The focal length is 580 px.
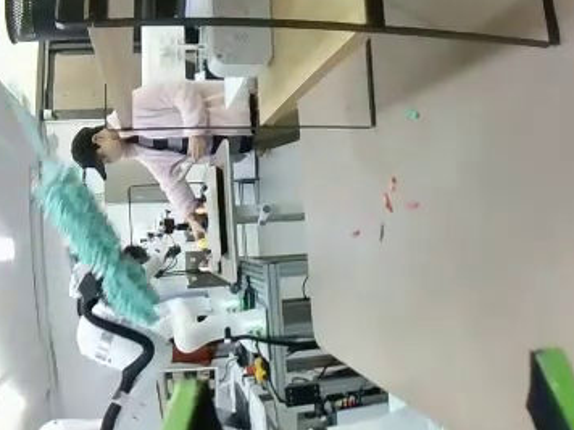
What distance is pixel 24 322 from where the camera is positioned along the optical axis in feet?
16.312

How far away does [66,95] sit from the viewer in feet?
19.350

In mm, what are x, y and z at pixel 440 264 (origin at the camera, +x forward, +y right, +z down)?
(627, 170, 56)

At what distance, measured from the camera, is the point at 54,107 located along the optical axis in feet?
19.232

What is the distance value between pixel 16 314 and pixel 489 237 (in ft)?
16.384

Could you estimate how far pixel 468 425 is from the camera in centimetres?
57.8

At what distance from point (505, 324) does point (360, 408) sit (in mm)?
2231

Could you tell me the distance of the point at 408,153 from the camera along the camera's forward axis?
68.9 centimetres

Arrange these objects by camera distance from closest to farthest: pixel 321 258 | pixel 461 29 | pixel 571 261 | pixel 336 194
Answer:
pixel 571 261
pixel 461 29
pixel 336 194
pixel 321 258

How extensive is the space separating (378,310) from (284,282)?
182.1 centimetres

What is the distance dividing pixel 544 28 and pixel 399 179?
12.96 inches

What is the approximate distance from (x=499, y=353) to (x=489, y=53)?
285 millimetres

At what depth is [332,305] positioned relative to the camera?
1039mm

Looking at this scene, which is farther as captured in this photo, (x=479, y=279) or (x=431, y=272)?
(x=431, y=272)

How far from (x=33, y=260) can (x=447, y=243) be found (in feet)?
18.285

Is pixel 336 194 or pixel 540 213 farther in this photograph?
pixel 336 194

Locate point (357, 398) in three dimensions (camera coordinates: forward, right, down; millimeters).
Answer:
(2602, 313, 857)

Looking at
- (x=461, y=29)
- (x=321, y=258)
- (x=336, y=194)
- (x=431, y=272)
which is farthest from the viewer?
(x=321, y=258)

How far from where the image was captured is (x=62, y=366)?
5692mm

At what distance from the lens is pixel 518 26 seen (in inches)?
17.81

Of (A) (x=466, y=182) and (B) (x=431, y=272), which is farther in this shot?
(B) (x=431, y=272)

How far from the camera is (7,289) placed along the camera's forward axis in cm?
450.4

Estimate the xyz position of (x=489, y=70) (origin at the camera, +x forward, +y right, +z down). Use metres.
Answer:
(0.505, 0.186, -0.135)
